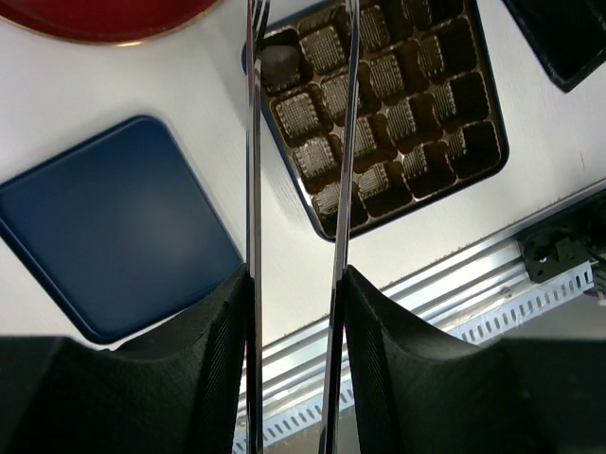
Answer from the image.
Which object has the smaller distance to the gripper's fingertips, the gridded tray at (430, 137) or the matte navy lid at (112, 222)?
the gridded tray
In what sideways direction, relative to this photo, does the lacquer-red plate at (80, 21) have to be moved to line up with the gripper?
right
Is 10 cm of forward travel too little to carry the fingertips to the point where they line up with the lacquer-red plate at (80, 21)? Return a boolean.
true
If the lacquer-red plate at (80, 21) were slid to the matte navy lid at (112, 222), which way would it move in the image, down or up?
down
